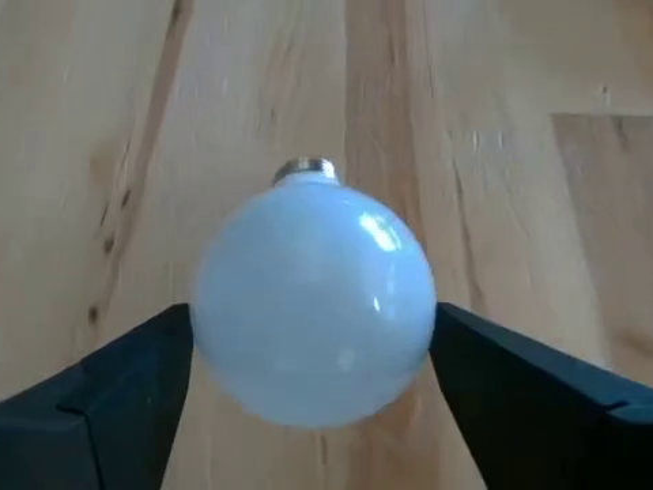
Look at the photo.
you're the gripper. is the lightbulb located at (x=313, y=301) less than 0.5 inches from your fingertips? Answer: No.
